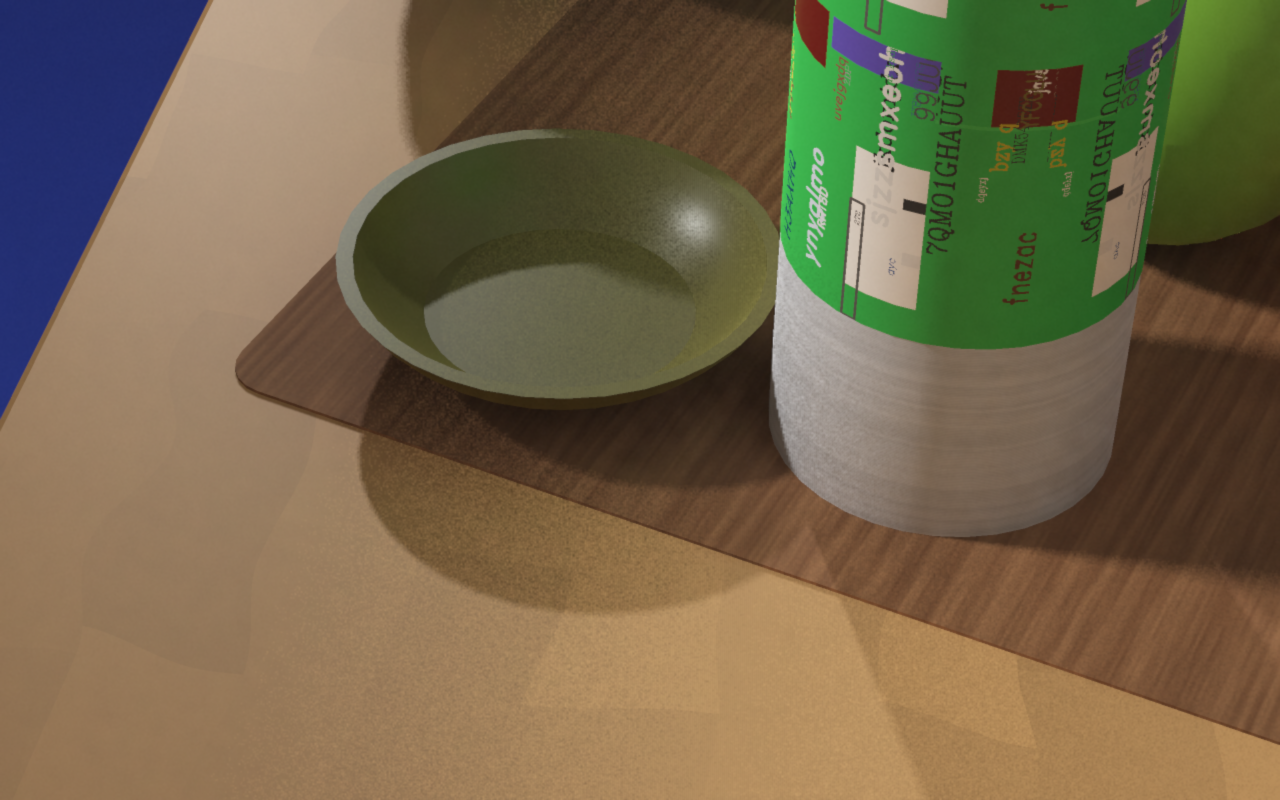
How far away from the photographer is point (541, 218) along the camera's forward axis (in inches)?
21.66

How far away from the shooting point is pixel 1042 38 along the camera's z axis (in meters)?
0.431

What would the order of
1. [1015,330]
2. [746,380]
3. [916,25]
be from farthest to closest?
[746,380] → [1015,330] → [916,25]

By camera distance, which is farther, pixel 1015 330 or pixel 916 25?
pixel 1015 330

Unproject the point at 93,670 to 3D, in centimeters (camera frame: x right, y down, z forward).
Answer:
(-8.6, 4.2, 46.5)

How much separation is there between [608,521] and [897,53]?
101mm

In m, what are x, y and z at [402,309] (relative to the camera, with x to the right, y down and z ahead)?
(-0.042, -0.016, 0.526)

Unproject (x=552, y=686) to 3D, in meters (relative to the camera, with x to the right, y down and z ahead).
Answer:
(-0.014, 0.045, 0.465)

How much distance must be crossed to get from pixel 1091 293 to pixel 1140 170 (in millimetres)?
21

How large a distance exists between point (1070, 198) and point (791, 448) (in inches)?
2.97

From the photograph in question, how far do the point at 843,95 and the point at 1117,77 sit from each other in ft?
0.135

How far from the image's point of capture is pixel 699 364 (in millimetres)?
501

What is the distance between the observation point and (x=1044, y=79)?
17.14 inches

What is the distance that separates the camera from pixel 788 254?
0.483 m

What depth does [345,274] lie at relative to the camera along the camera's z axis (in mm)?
518

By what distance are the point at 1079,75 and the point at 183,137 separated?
0.209m

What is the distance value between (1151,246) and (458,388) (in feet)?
0.466

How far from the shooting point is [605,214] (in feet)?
1.805

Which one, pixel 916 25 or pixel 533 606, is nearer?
pixel 916 25

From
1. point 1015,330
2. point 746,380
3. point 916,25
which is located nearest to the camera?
point 916,25

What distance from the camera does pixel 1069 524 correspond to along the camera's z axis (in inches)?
19.53

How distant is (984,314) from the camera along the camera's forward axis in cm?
46.3

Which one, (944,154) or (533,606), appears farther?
(533,606)
